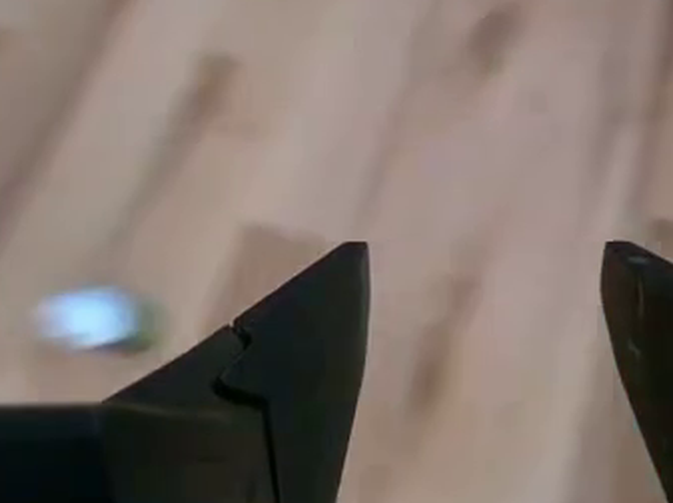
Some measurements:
Work out how long the blurred loose bottle at (92, 318) is. Reply in plain English.
Estimated 44 mm.
Depth estimate for the blurred loose bottle at (92, 318), please. Reply in plain English.
Somewhere near 196 mm.
